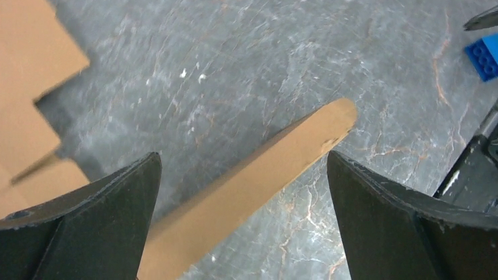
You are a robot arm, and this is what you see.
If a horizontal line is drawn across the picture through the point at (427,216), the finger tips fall above it.
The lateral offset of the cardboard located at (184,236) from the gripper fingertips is 0.04 meters to the left.
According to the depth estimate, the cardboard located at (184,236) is 0.20 meters from the camera.
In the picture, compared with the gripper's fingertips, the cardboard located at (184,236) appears lower.
